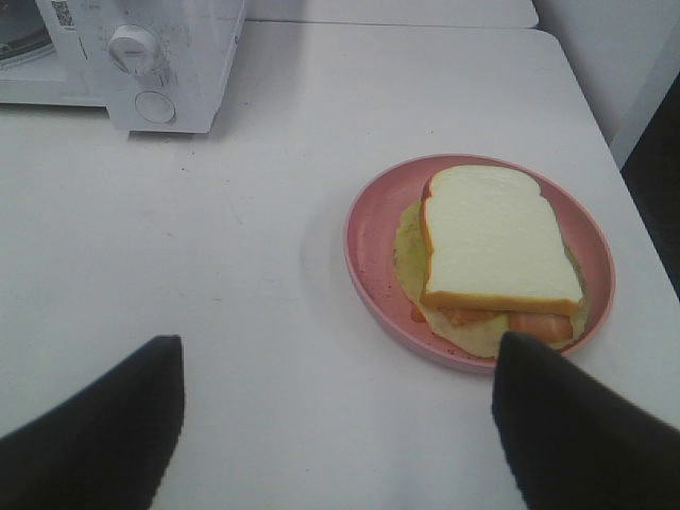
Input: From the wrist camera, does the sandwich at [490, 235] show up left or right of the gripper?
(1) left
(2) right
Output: 2
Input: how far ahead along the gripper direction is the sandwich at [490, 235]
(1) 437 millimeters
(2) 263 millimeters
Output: 2
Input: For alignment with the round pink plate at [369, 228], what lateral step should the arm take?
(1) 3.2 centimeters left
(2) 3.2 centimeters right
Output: 2
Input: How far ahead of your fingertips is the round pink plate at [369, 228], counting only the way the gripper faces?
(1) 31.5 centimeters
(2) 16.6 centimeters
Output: 1
